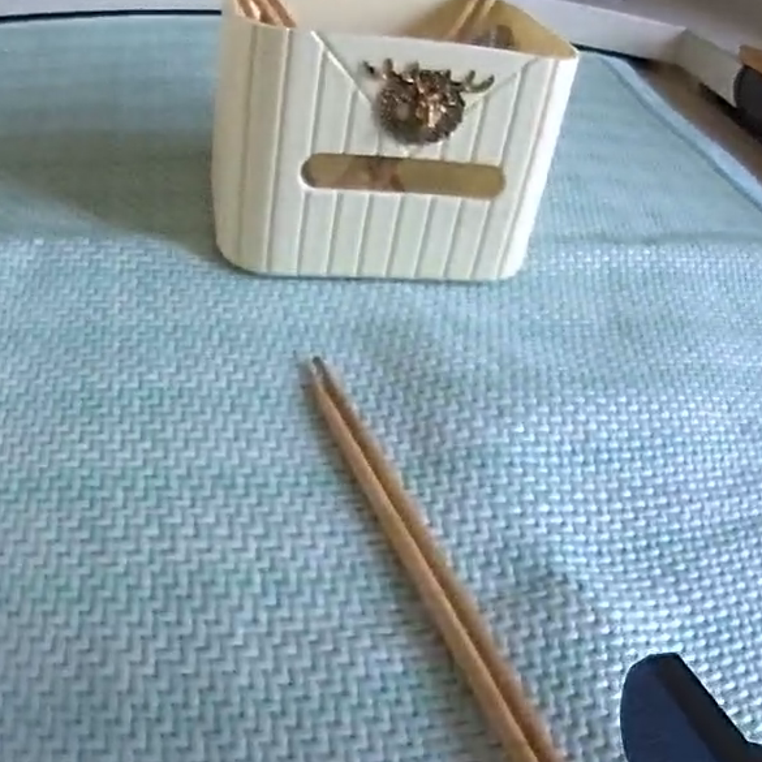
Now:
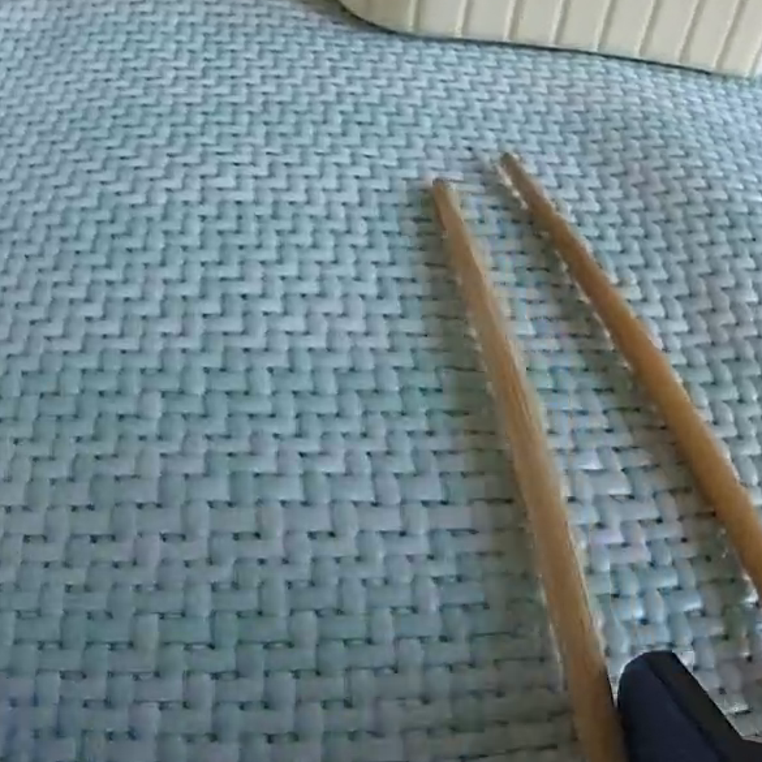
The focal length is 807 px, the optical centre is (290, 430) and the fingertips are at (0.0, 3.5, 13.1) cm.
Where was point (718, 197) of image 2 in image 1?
[443, 369]
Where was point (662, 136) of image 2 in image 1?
[417, 334]
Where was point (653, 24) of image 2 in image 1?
[422, 256]
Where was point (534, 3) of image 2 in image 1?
[341, 251]
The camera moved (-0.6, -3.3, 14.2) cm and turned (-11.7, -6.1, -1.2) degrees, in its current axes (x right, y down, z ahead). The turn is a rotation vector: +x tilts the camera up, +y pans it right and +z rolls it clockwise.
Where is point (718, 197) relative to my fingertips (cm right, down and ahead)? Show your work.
Match in image 1: (443, 369)
Lens distortion: too large to triangulate
Depth by eye ≈ 17.9 cm
Right of the camera ≈ 10.9 cm
Down from the camera ≈ -6.0 cm
From the fingertips = (right, down, depth) − fingertips = (10.9, -6.0, 17.9) − (0.0, 3.5, 13.1) = (10.9, -9.5, 4.8) cm
Would closing now pinch that exact spot? no
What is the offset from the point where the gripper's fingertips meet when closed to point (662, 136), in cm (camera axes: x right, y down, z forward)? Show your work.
Match in image 1: (417, 334)
Lens distortion: too large to triangulate
Depth by eye ≈ 19.6 cm
Right of the camera ≈ 10.3 cm
Down from the camera ≈ -8.2 cm
From the fingertips = (right, down, depth) − fingertips = (10.3, -8.2, 19.6) − (0.0, 3.5, 13.1) = (10.3, -11.7, 6.5) cm
Would closing now pinch that exact spot? no
